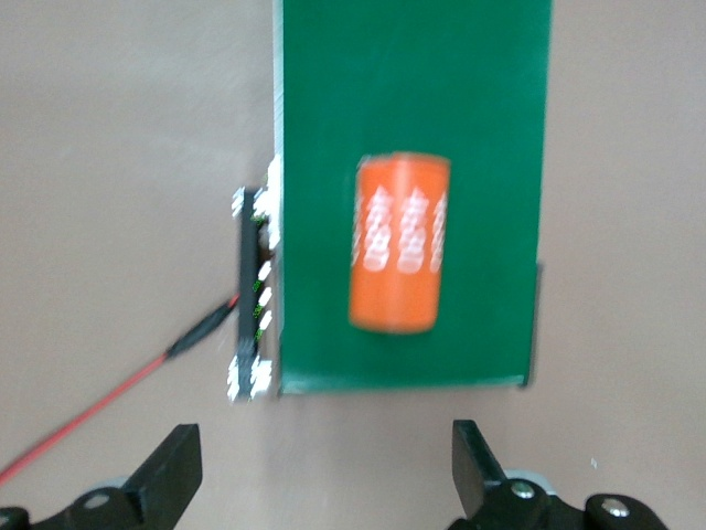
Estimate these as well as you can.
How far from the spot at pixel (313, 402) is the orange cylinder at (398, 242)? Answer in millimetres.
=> 158 millimetres
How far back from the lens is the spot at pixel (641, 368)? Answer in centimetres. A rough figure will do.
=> 34 centimetres
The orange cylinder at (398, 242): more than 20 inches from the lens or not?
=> no
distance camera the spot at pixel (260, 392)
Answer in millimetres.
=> 246 millimetres
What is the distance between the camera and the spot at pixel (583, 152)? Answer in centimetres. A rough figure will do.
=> 32 centimetres
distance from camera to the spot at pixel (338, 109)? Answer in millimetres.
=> 227 millimetres
